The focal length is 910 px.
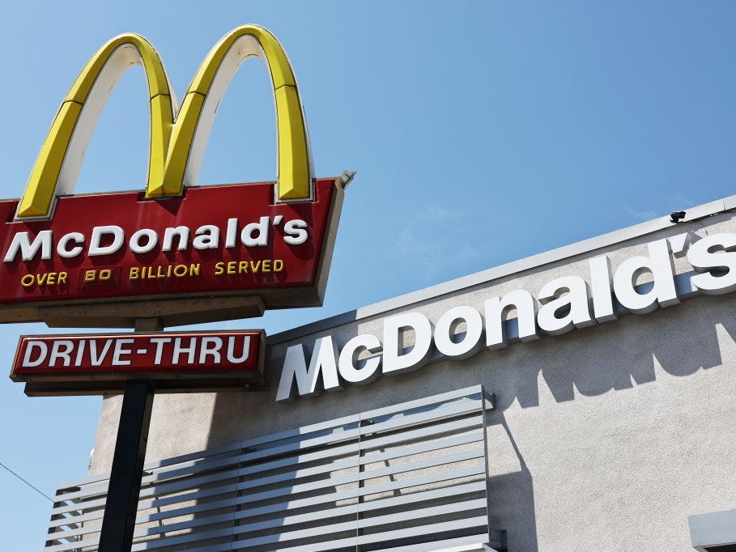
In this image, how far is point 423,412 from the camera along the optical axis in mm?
11355

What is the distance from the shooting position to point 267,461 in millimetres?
12815

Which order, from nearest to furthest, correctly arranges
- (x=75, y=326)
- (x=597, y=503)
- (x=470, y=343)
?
1. (x=597, y=503)
2. (x=470, y=343)
3. (x=75, y=326)

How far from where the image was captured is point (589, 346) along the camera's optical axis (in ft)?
35.9

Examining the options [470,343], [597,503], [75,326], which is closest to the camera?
[597,503]

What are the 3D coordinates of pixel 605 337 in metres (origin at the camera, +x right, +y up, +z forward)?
(2.85, -0.74, 10.86)

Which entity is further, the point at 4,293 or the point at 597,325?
the point at 4,293

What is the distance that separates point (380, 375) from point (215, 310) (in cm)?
269

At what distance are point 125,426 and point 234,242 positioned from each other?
3.02 meters

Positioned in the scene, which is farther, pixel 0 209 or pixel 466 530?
pixel 0 209

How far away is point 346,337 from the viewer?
1317cm

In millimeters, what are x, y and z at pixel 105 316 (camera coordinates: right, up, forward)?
(-3895, -607, 13472)

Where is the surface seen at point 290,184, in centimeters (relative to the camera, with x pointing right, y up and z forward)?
(-116, 137, 1350)

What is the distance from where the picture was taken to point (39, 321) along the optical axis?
13698mm

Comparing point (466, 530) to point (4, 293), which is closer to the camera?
point (466, 530)

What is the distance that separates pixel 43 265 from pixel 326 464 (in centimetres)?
533

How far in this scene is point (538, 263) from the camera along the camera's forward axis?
38.7 feet

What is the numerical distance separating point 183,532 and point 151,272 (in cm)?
379

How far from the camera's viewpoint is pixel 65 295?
13358mm

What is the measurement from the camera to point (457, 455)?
10.8 meters

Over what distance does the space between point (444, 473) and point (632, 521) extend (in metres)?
2.21

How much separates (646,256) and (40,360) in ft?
27.6

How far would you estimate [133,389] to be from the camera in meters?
13.0
